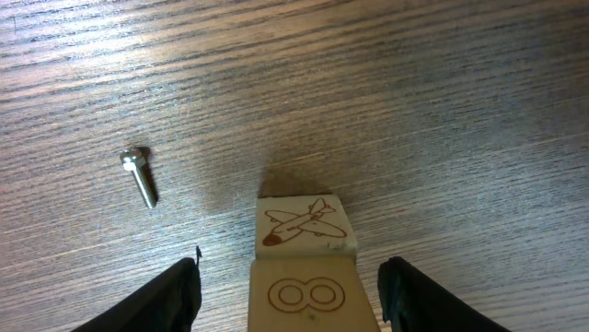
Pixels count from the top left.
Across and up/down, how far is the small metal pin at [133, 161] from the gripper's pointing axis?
Move the gripper 52 millimeters to the left and 31 millimeters up.

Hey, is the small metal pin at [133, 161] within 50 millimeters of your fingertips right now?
no

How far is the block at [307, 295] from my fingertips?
Around 22 millimeters to the block at [307, 295].

